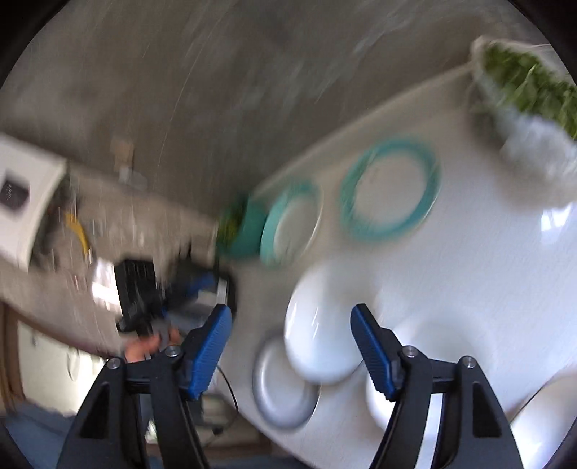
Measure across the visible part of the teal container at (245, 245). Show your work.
Actual span ≈ 15.4 cm
Edges: (231, 257), (264, 210)
Span in the image = sqrt((264 - 231)^2 + (257 - 210)^2) = 57 px
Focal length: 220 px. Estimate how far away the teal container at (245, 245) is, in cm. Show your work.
Distance from the camera = focal length * actual span / span in the image = 220 * 15.4 / 57 = 59.4 cm
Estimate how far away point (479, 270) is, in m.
0.177
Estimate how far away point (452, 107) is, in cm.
23.5
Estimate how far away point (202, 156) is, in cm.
55.9
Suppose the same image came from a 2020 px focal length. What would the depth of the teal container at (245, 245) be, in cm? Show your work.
Distance from the camera = focal length * actual span / span in the image = 2020 * 15.4 / 57 = 545.8 cm
